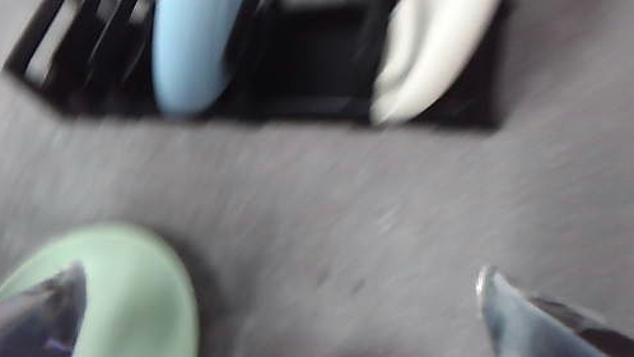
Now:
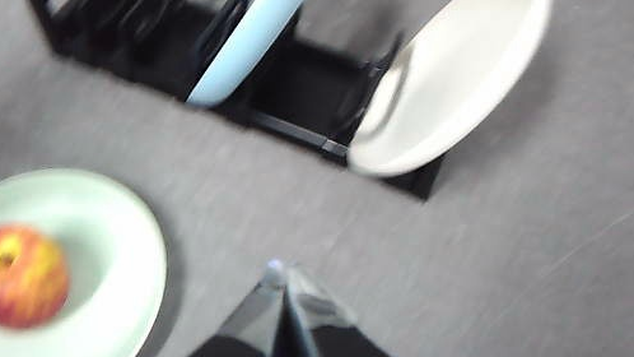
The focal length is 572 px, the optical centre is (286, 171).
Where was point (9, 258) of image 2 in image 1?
hidden
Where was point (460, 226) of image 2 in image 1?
[552, 147]
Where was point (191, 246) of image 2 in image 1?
[229, 274]
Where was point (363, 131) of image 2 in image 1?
[390, 75]
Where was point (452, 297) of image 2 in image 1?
[567, 243]
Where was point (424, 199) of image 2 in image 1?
[496, 128]
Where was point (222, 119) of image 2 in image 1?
[234, 122]
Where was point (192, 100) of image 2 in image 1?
[168, 111]
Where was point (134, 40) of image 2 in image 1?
[120, 72]
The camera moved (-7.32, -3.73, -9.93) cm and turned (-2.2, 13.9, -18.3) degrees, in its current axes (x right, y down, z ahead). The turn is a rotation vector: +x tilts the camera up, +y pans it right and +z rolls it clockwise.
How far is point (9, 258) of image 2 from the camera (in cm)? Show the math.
Same point in image 1: hidden, so can't triangulate
Depth by eye ≈ 40.1 cm
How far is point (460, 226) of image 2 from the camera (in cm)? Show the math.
Same point in image 1: (552, 147)
Lens distortion: small
Without the rotation = (552, 147) rotated by (2.2, -13.9, 18.3) degrees = (398, 185)
Disparity in x = 398 − 460 = -62 px
Pixels from centre = 398 − 286 = 112 px
Depth = (focal length × move right − pixels from centre × move ahead) / disparity = (572 × (-7.32) − 112 × (-9.93)) / (-62) = (-4187.04 − (-1112.16)) / (-62) = -3074.88 / (-62) = 49.6 cm
